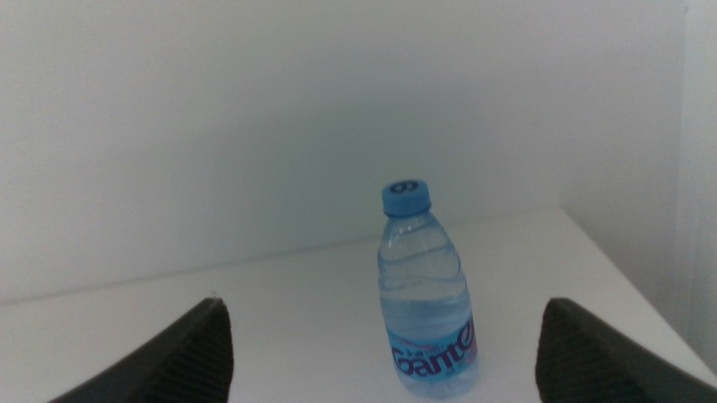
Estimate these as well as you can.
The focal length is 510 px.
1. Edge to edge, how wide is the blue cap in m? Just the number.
0.031
